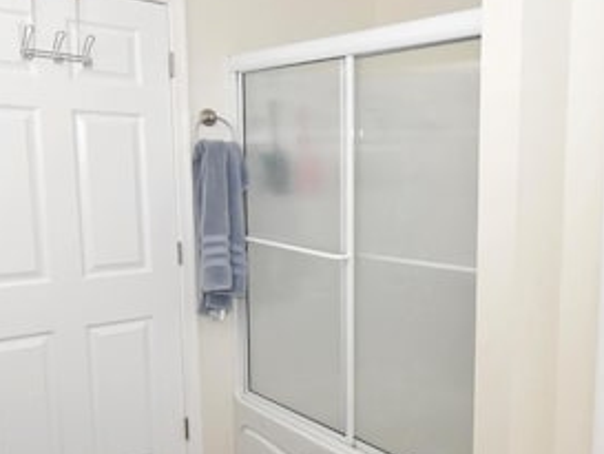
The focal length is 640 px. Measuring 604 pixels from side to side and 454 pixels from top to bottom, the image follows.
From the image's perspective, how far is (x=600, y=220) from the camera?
4.97 feet

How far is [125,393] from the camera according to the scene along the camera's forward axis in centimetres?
276

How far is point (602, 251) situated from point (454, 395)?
69cm

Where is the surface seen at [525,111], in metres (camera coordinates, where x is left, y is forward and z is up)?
(-0.54, 1.48, 0.28)

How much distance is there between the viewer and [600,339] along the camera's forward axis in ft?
4.95

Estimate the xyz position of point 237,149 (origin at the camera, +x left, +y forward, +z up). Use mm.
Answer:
(241, 2826, 319)

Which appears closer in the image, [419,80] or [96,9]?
[419,80]

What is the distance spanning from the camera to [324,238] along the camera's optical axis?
8.02 ft

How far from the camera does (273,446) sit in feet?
8.91

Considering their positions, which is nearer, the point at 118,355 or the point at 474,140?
the point at 474,140

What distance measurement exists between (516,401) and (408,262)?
2.17 ft

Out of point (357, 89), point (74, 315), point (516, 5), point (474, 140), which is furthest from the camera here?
point (74, 315)

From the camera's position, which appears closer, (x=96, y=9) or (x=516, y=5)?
(x=516, y=5)

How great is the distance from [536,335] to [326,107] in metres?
1.20

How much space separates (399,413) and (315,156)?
3.26ft

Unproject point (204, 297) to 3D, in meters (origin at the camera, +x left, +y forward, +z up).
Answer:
(0.38, 2.83, -0.30)

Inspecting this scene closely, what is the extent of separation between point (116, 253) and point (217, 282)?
39 centimetres

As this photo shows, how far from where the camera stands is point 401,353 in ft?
7.01

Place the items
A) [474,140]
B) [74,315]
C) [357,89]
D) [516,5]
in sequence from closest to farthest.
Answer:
[516,5], [474,140], [357,89], [74,315]

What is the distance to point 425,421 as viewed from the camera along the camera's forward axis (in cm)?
204

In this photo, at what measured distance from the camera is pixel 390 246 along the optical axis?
2.15 metres

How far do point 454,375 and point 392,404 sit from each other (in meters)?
0.32

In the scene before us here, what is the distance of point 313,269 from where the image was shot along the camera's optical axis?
2.52 meters
